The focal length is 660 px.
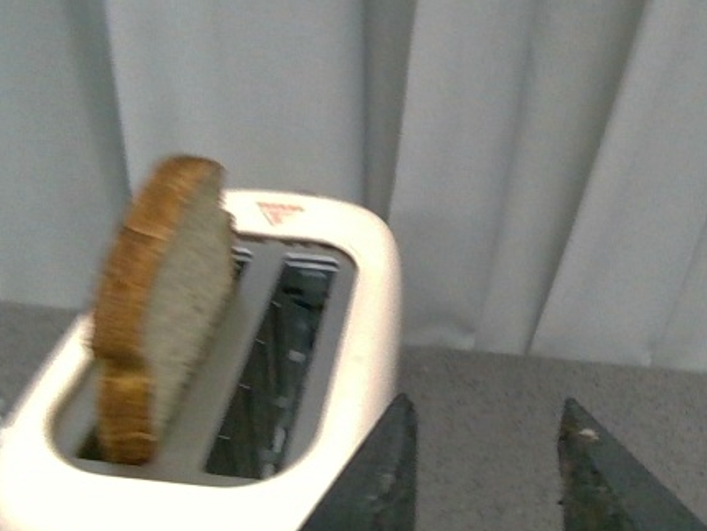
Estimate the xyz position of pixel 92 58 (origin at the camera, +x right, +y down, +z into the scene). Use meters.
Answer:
(-0.168, -0.134, 0.450)

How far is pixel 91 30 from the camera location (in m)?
0.442

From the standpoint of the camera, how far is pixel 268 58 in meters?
0.417

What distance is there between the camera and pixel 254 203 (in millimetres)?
350

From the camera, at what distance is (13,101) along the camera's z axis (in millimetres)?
461

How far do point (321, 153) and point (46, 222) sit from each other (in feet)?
0.725

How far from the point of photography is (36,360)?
1.630 ft

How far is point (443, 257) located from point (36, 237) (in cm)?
30.8

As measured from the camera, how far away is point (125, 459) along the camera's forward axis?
215mm

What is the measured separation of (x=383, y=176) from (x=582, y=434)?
0.397 metres

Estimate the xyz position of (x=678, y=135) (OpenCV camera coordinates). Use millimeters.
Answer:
(204, -82, 397)

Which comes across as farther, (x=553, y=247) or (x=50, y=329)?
(x=50, y=329)

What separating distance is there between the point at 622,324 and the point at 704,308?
0.063 meters

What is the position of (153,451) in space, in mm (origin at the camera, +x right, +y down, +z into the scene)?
(-64, 60, 217)

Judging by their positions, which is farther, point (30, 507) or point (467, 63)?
point (467, 63)

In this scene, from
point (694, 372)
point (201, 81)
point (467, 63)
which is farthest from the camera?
point (694, 372)

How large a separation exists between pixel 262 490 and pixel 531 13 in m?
0.318

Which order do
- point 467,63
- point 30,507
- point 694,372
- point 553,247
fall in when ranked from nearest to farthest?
point 30,507
point 467,63
point 553,247
point 694,372

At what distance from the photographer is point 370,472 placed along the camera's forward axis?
3.09 inches

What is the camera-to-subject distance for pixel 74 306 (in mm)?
553

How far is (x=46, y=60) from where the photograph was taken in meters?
0.445

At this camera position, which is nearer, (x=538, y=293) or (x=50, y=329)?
(x=538, y=293)

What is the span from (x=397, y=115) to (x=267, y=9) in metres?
0.106
